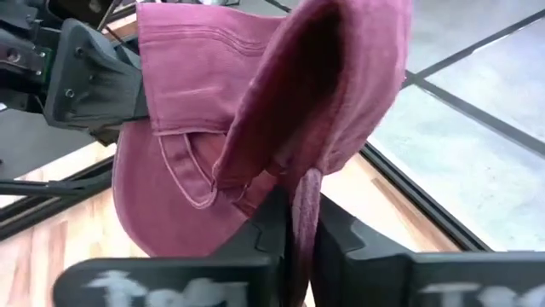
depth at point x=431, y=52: 2.1 m.
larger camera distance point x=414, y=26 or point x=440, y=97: Point x=414, y=26.
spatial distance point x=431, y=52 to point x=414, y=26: 0.4 m.
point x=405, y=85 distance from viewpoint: 1.9 m.
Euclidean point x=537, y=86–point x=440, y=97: 0.5 m.
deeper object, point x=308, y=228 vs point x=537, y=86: Point x=537, y=86.
